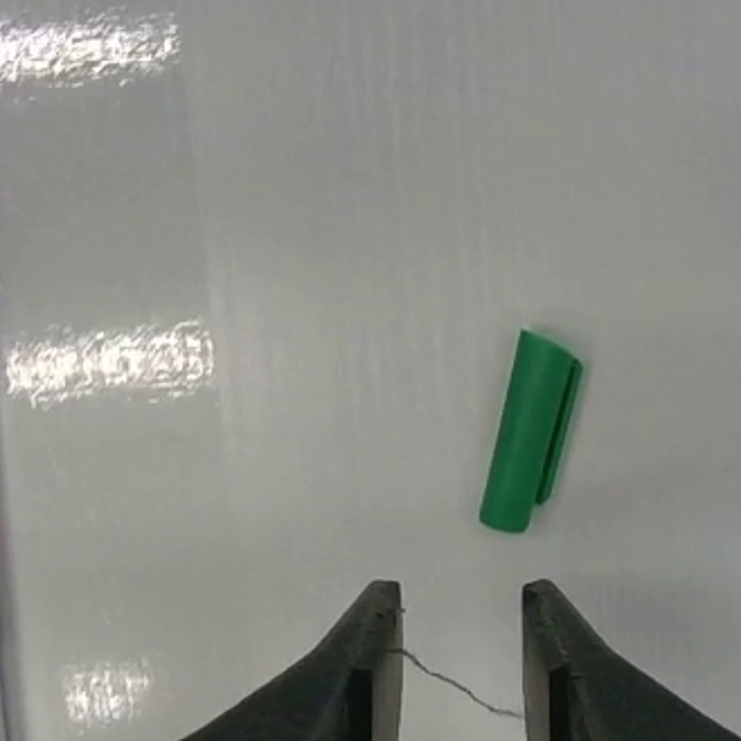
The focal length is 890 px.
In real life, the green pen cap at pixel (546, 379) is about forty millimetres long.
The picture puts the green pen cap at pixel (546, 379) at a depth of one hundred seventy-nine millimetres.
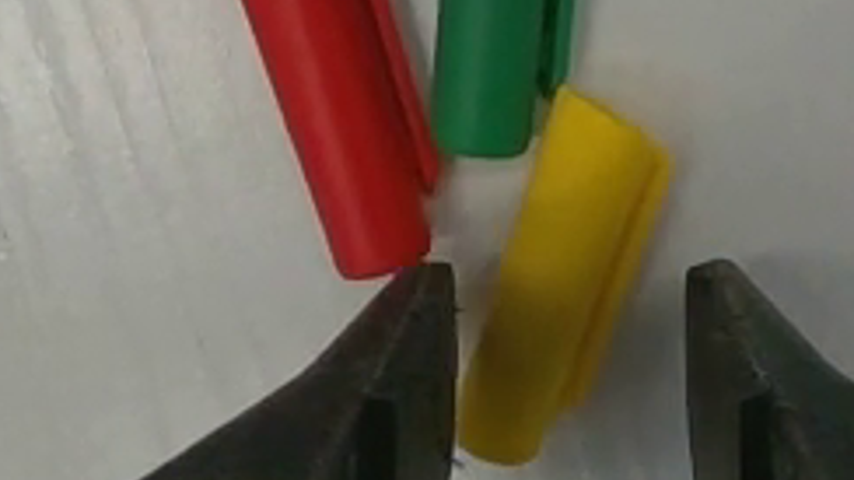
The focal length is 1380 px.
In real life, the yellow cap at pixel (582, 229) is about forty-one millimetres long.
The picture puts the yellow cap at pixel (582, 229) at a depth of one hundred forty-seven millimetres.
